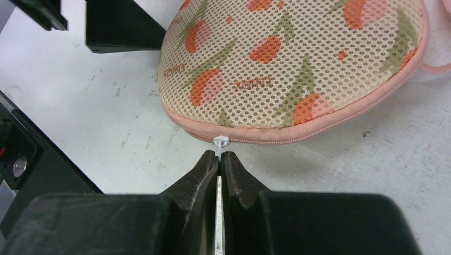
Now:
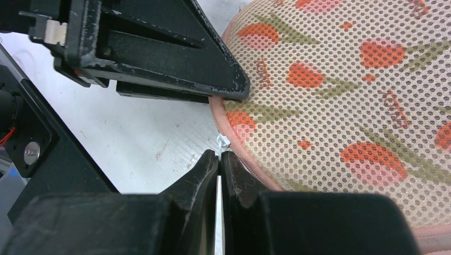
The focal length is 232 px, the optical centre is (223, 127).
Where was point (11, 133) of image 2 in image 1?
[2, 153]
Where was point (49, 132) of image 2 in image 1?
[34, 146]
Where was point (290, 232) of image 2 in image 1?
on the gripper
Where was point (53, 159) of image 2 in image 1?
[38, 169]
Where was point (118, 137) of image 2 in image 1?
[91, 137]
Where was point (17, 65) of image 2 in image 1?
[8, 100]
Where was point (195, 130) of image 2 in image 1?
[150, 117]
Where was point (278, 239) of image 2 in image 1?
on the gripper
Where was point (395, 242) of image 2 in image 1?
on the gripper
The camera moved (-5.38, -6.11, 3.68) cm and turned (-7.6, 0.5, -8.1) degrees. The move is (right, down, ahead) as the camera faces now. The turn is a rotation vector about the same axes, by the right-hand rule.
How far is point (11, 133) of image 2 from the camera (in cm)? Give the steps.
Match in image 1: (2, 153)
Lens distortion: small
With the camera's turn undone = (2, 153) rotated by (7.6, -0.5, 8.1) degrees = (-2, 90)
Parallax in y = 90 - 133 = -43 px
Pixels from centre = 90 - 127 = -37 px
Depth = (focal length * move down - pixels from centre * move ahead) / parallax = (232 * (-6.11) - (-37) * 3.68) / (-43) = (-1417.52 - (-136.16)) / (-43) = -1281.36 / (-43) = 29.8 cm
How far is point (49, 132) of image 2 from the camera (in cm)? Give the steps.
Match in image 1: (34, 146)
Lens distortion: small
With the camera's turn undone = (34, 146) rotated by (7.6, -0.5, 8.1) degrees = (31, 88)
Parallax in y = 88 - 132 = -44 px
Pixels from centre = 88 - 127 = -39 px
Depth = (focal length * move down - pixels from centre * move ahead) / parallax = (232 * (-6.11) - (-39) * 3.68) / (-44) = (-1417.52 - (-143.52)) / (-44) = -1274 / (-44) = 29.0 cm
